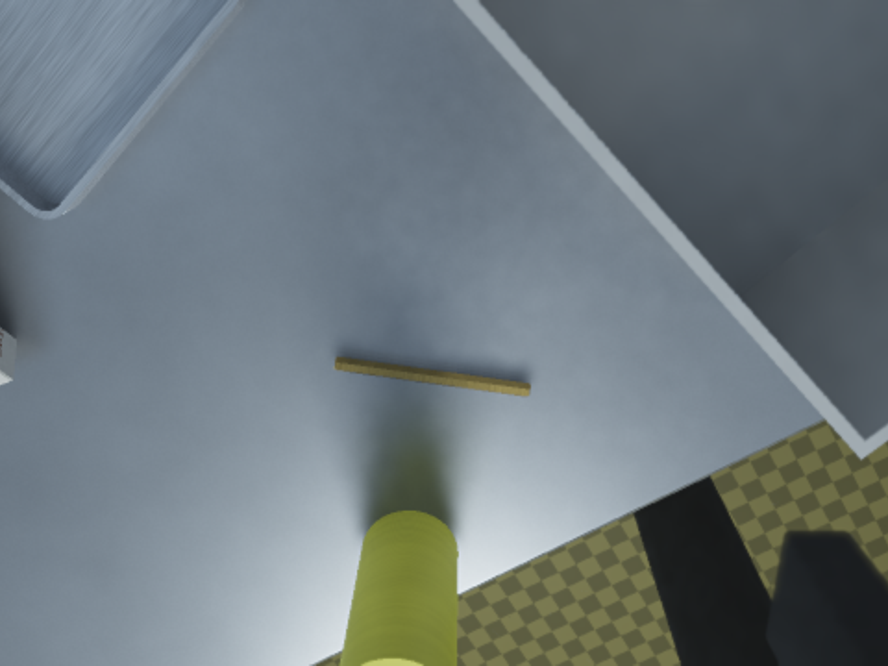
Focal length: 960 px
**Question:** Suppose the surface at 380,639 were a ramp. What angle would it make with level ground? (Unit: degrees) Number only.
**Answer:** 90

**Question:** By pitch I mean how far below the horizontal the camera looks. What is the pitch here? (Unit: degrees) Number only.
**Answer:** 70

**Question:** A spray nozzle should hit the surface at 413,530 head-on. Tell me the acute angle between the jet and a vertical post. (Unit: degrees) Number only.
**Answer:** 90

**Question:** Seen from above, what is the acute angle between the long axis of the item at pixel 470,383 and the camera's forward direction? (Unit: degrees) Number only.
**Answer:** 86

